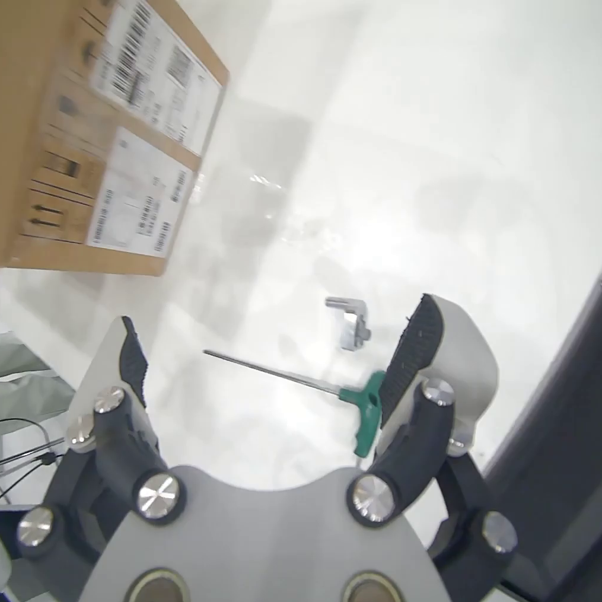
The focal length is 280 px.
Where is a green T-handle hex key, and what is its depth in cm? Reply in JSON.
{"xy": [365, 398], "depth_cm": 23.5}
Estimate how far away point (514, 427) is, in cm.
20.5
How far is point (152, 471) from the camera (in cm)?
6.1
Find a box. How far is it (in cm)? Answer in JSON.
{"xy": [59, 124], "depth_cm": 17.7}
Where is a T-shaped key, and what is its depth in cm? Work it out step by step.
Position in the image: (356, 333)
Opposite edges: (343, 298), (361, 346)
Apparent size = √((361 - 343)² + (346 - 298)²) = 51 px
Actual size ≈ 4.3 cm
Distance = focal length · actual size / apparent size = 280 · 4.3 / 51 = 23.6 cm
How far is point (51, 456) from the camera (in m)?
1.24
